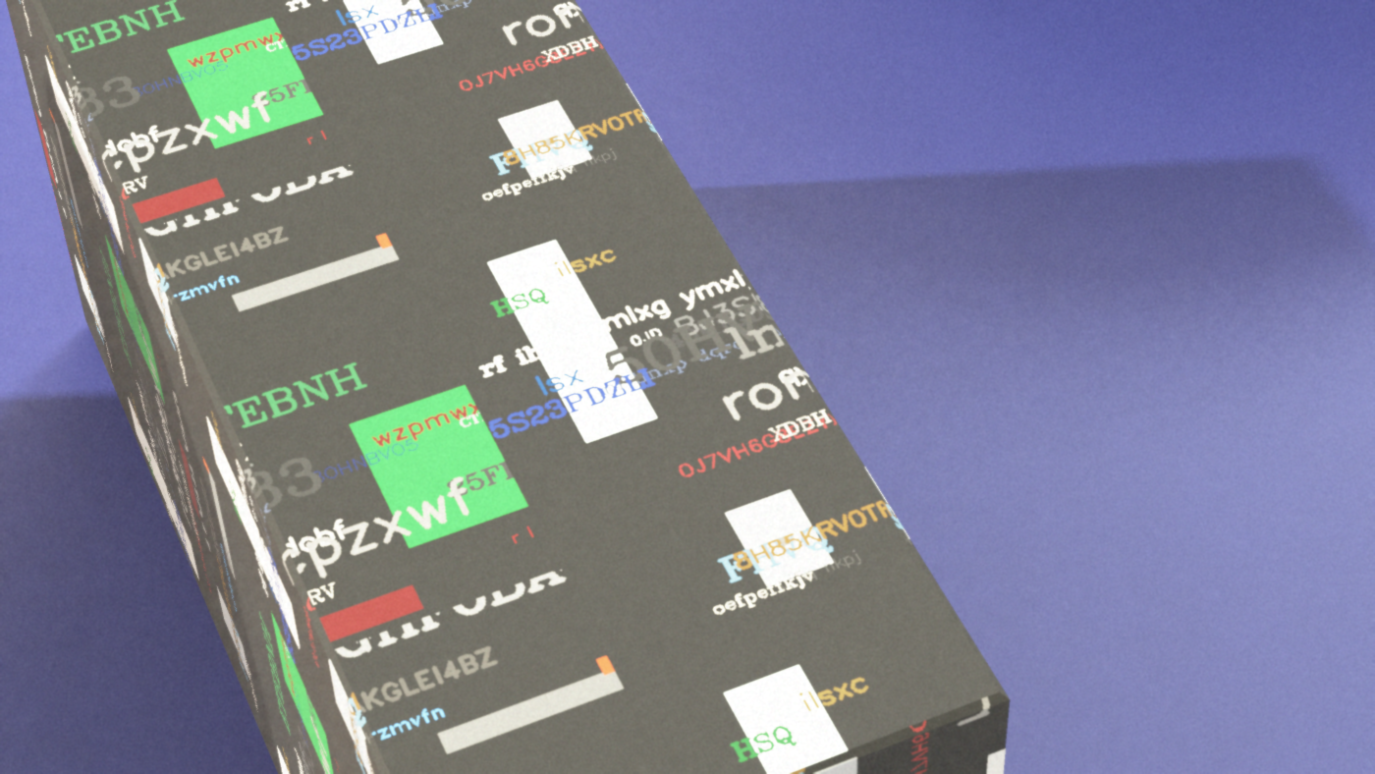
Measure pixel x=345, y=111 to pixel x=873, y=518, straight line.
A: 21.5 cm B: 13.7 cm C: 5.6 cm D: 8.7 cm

D: 8.7 cm

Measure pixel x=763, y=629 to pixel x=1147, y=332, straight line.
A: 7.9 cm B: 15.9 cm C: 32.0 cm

B: 15.9 cm

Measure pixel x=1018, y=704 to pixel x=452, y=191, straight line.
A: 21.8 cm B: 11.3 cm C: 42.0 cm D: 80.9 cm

B: 11.3 cm

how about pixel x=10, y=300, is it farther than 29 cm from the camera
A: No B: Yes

B: Yes

